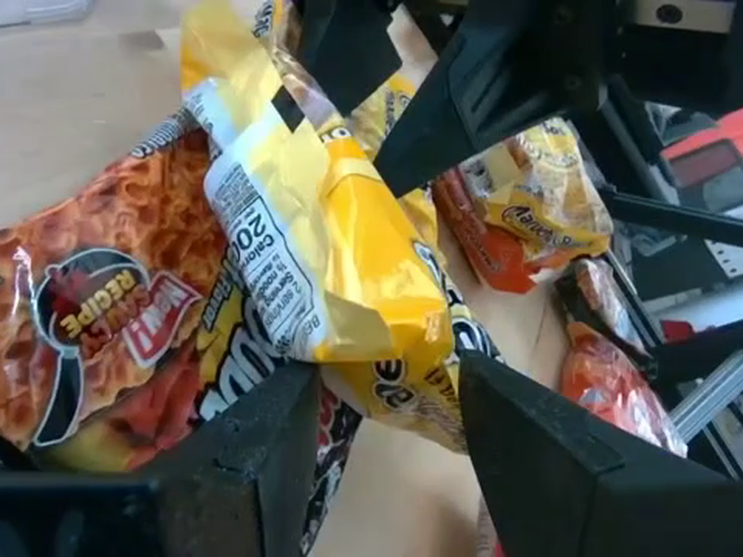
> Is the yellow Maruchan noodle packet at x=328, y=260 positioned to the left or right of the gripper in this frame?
left
